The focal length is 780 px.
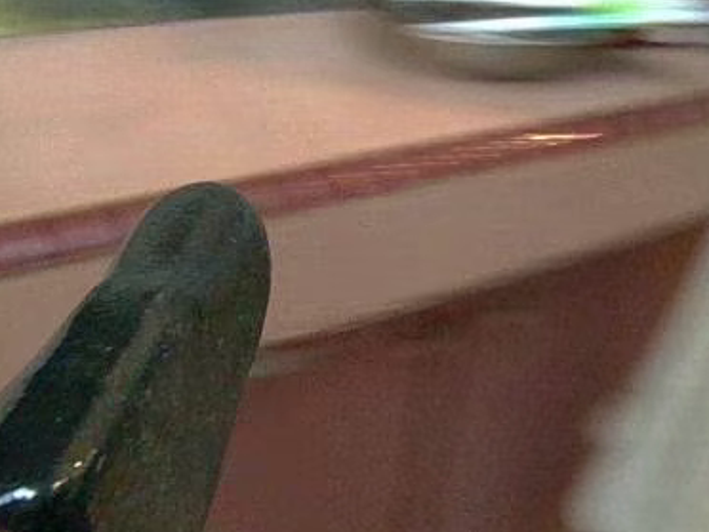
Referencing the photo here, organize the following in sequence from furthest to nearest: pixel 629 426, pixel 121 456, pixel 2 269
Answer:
pixel 629 426 > pixel 2 269 > pixel 121 456

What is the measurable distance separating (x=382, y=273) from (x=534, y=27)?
155 millimetres

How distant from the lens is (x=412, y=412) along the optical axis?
47.3 cm

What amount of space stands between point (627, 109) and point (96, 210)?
0.231 metres

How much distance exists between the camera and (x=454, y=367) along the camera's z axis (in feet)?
1.502

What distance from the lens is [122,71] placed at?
34.7cm

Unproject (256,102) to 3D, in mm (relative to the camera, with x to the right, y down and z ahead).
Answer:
(-41, -70, 329)

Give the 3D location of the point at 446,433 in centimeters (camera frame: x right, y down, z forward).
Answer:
(6.1, 10.9, 50.8)

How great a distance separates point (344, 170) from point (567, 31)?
0.151 m

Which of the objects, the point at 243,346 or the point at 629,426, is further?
the point at 629,426

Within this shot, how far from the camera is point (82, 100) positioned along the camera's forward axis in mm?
326

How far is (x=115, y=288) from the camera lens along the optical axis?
7.7cm

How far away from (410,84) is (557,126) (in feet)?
0.231

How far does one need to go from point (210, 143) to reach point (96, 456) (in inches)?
9.81

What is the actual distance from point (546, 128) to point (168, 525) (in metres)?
0.279

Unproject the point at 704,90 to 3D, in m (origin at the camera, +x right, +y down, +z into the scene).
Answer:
(0.175, -0.088, 0.360)

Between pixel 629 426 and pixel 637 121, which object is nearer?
pixel 637 121

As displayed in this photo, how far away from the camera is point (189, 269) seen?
0.082m

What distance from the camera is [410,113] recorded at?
0.326 m

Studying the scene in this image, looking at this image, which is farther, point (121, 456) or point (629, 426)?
point (629, 426)

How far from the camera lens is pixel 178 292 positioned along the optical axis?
77 mm

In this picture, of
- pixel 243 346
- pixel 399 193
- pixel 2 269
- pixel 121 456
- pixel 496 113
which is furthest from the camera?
pixel 496 113

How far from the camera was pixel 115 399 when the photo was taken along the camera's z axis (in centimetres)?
6.4
